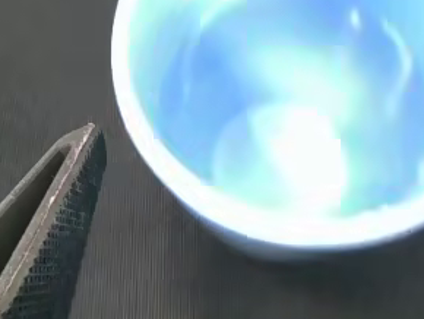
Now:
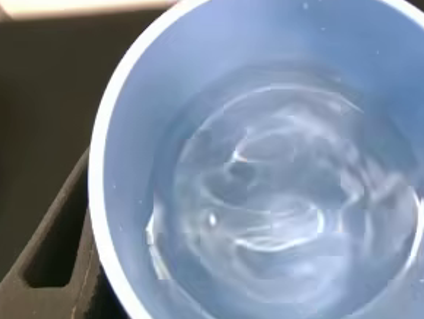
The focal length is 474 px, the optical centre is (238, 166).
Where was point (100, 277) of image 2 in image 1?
on the gripper
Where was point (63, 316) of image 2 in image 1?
on the gripper
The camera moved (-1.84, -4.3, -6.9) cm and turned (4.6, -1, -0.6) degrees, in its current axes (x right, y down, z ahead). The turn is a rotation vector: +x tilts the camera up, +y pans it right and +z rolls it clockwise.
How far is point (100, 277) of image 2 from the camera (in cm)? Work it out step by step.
Same point in image 1: it moves with the camera, so can't triangulate
Depth ≈ 8.1 cm
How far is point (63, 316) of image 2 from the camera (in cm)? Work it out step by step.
Same point in image 1: it moves with the camera, so can't triangulate
Depth ≈ 7.3 cm
